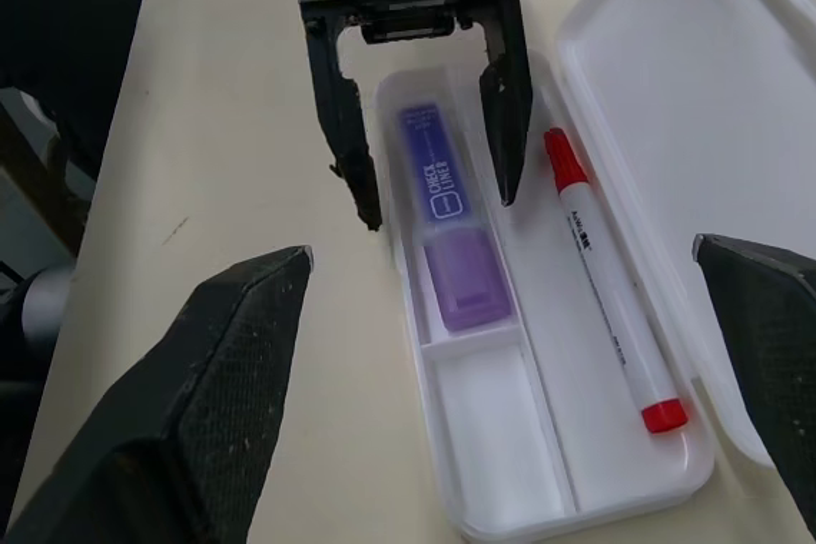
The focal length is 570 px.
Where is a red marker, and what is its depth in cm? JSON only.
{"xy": [653, 390], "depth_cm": 19.0}
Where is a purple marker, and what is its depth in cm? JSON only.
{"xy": [465, 271], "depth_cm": 21.3}
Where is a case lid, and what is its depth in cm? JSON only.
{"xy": [730, 118], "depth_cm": 19.2}
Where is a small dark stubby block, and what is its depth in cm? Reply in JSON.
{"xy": [166, 464], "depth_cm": 5.6}
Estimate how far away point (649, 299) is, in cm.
20.7
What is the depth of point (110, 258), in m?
0.241
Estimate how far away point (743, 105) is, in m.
0.189
